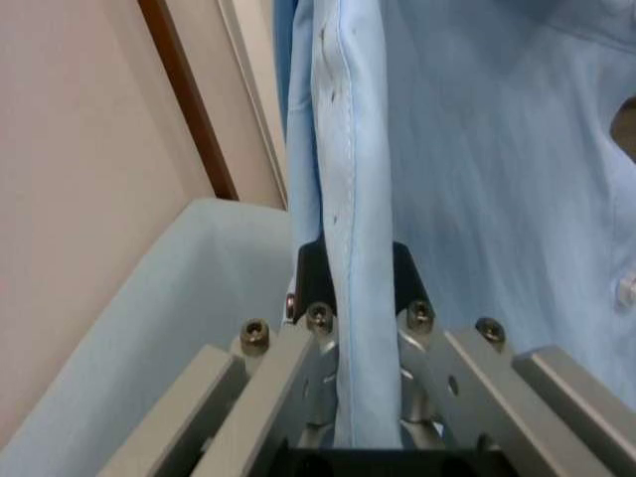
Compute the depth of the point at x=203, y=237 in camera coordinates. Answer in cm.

The depth is 64.6 cm.

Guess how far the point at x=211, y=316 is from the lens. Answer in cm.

The point at x=211, y=316 sits about 62.2 cm away.

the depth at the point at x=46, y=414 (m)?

Maybe 0.423 m.

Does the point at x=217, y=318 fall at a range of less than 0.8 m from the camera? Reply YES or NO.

YES

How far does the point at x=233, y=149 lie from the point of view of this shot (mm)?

933 mm from the camera.

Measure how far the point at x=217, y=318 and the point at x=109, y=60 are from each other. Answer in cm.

The distance is about 42.3 cm.

